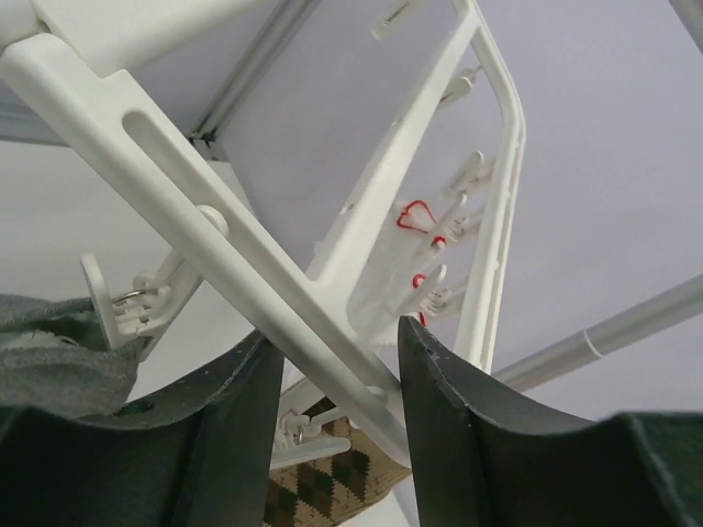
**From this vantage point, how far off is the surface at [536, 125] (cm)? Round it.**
44

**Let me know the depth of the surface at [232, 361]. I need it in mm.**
98

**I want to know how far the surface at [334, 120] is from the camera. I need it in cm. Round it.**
58

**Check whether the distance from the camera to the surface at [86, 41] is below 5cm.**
No.

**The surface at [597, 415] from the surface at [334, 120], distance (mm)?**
470

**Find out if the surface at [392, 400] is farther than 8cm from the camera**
Yes.

